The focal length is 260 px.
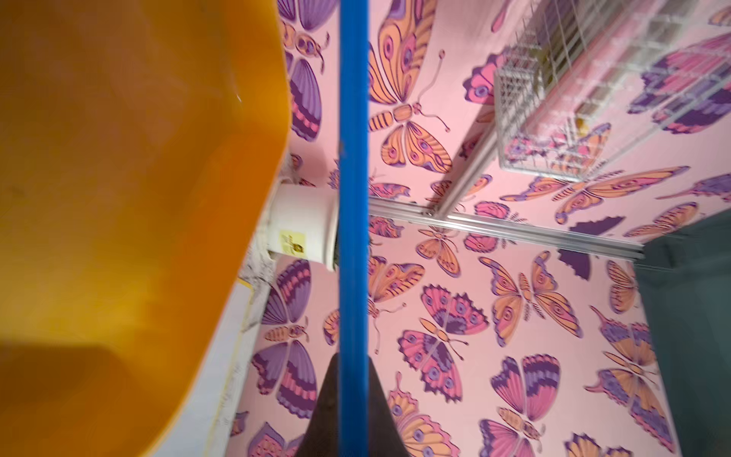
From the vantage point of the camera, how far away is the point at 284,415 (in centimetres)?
53.9

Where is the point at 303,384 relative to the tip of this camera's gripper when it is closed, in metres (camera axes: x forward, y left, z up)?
(0.467, 0.109, -0.281)

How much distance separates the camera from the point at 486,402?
1.865 feet

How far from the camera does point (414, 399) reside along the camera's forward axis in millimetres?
563

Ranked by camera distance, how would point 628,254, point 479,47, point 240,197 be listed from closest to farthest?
1. point 240,197
2. point 479,47
3. point 628,254

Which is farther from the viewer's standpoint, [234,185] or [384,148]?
[384,148]

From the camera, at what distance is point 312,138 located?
549 mm

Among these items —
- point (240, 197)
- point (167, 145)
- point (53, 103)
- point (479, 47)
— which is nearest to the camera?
point (53, 103)

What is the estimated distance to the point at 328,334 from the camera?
605 mm

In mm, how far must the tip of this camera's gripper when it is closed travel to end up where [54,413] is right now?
210

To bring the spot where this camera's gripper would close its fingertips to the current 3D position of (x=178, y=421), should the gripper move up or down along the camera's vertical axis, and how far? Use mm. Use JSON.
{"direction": "down", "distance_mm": 183}

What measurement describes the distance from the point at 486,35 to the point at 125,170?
1.378 ft

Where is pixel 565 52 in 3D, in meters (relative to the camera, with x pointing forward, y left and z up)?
(0.194, -0.162, 0.122)

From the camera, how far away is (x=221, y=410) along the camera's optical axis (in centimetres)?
44.4

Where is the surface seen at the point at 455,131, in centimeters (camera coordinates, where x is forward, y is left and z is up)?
(47.8, -19.1, 16.2)

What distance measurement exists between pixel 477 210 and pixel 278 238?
1.723ft

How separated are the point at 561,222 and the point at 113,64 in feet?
2.908

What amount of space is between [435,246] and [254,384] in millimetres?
538

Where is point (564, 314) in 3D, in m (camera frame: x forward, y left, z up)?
(0.652, -0.538, -0.217)

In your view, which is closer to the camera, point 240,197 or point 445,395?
point 240,197

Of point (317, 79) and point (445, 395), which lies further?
point (445, 395)

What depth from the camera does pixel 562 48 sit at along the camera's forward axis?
20.0cm

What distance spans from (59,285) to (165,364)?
0.294 ft

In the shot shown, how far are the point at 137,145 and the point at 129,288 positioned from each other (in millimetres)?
110

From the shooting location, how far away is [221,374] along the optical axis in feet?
1.369

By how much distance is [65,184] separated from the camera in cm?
15.9

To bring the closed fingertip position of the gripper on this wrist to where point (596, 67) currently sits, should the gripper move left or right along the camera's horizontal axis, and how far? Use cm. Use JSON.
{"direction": "right", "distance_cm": 17.3}
